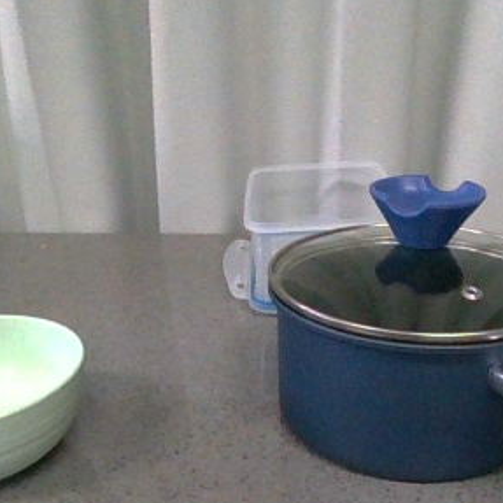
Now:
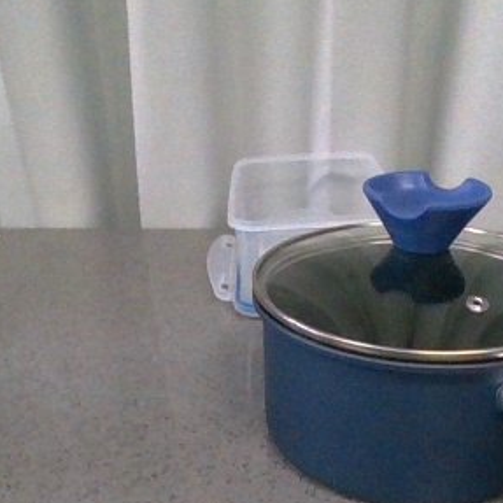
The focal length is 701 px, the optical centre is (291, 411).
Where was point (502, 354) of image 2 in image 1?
[494, 337]
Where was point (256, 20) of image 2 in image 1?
[271, 37]
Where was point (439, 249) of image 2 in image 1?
[438, 245]
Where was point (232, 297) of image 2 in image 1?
[247, 295]
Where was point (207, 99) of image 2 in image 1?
[224, 111]
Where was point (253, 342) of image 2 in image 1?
[266, 336]
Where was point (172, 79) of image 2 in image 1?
[191, 93]
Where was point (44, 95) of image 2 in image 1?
[71, 107]
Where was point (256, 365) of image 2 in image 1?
[270, 357]
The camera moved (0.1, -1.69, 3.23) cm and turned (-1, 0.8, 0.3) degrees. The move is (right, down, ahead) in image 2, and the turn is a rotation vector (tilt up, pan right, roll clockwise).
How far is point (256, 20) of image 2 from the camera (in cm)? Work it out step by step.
In image 1: (271, 37)
Lens distortion: small
Corrected for the turn = (271, 37) rotated by (1, -0.8, -0.3) degrees = (259, 21)
Parallax in x = 259 - 256 = 3 px, too small to triangulate
Depth ~ 62.6 cm
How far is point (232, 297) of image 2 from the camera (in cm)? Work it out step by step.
In image 1: (247, 295)
Lens distortion: small
Corrected for the turn = (247, 295) rotated by (1, -0.8, -0.3) degrees = (236, 283)
Parallax in y = 283 - 297 = -14 px
Pixels from centre = 283 - 411 = -128 px
Depth = (focal length * move down - pixels from centre * move ahead) / parallax = (701 * (-1.69) - (-128) * 3.23) / (-14) = (-1184.69 - (-413.44)) / (-14) = -771.25 / (-14) = 55.1 cm
